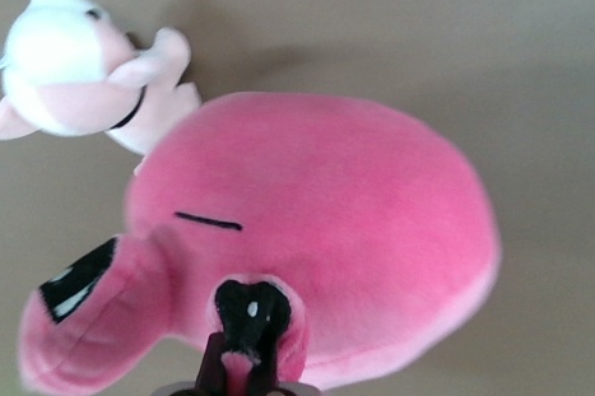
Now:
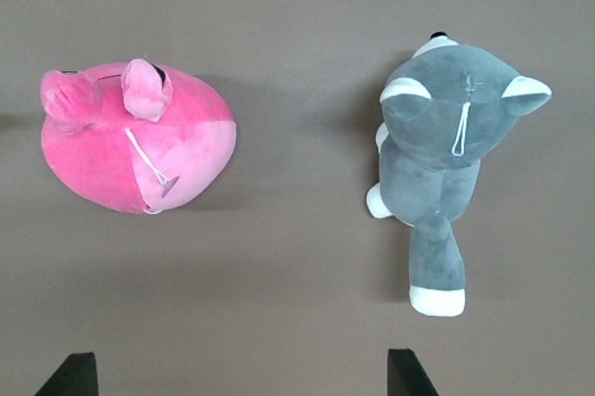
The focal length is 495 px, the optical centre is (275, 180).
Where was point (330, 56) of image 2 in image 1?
out of view
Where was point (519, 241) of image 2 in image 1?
out of view
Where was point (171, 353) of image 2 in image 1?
[493, 322]
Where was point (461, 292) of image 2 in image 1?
out of view
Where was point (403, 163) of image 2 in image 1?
out of view
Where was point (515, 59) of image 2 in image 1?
out of view
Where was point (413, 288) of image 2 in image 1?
out of view
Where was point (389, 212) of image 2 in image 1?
out of view
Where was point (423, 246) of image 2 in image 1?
out of view
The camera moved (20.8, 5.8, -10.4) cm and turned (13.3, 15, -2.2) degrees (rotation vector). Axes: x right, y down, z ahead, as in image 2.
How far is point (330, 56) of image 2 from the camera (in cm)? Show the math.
In image 1: out of view, so can't triangulate
Estimated depth ~ 55.6 cm
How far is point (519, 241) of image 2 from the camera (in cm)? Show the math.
In image 1: out of view, so can't triangulate
Estimated depth ~ 56.8 cm
